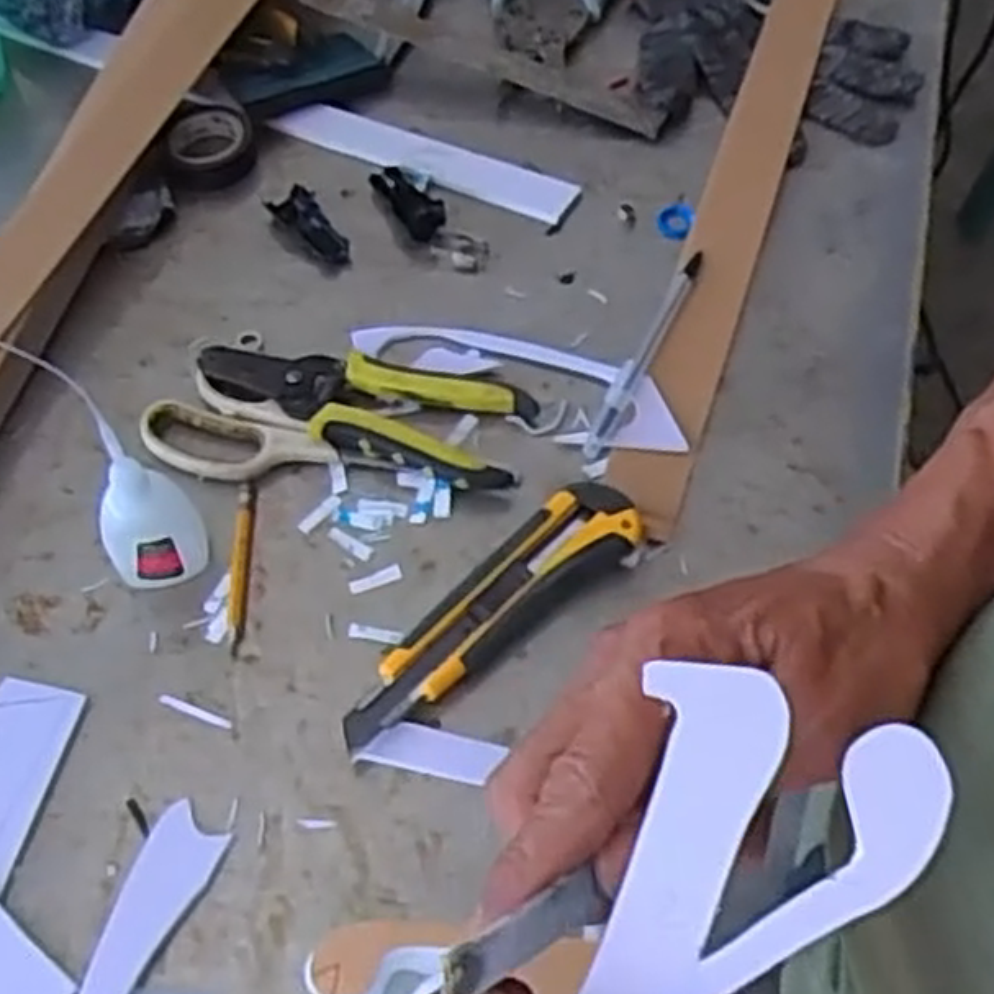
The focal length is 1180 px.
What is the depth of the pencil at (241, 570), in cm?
55.8
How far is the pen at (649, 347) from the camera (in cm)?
61.1
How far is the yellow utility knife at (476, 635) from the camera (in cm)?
52.6
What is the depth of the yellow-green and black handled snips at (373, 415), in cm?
60.3
